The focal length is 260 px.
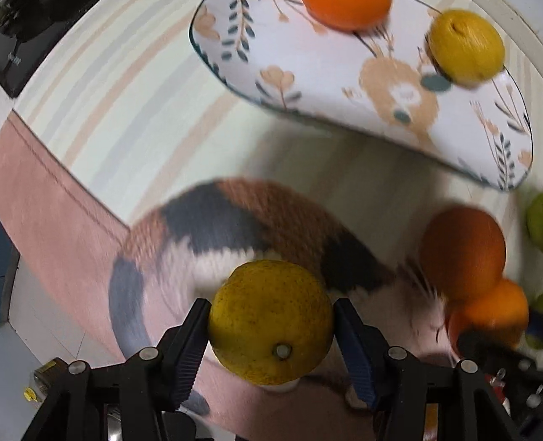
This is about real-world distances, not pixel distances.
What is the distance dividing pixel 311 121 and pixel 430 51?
13.3cm

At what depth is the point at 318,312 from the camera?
0.09 m

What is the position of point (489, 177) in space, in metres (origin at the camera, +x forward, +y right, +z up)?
(0.125, 0.146, 0.032)

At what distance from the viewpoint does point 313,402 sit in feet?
0.45

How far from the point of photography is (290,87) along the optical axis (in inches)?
5.45

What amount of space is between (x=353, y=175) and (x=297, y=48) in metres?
0.09

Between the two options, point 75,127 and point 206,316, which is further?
point 75,127

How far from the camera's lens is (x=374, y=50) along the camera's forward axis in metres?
0.15

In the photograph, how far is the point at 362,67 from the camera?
14.5 centimetres

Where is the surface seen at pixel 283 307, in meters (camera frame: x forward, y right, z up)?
(0.090, 0.004, -0.032)

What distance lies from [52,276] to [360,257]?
0.22 meters

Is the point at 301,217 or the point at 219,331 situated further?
the point at 301,217

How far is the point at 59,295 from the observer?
0.447 feet

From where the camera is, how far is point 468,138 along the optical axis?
144 mm

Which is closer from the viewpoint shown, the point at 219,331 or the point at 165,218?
the point at 219,331

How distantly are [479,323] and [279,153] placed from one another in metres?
0.15

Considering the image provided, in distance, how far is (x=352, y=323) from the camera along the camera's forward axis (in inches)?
3.59
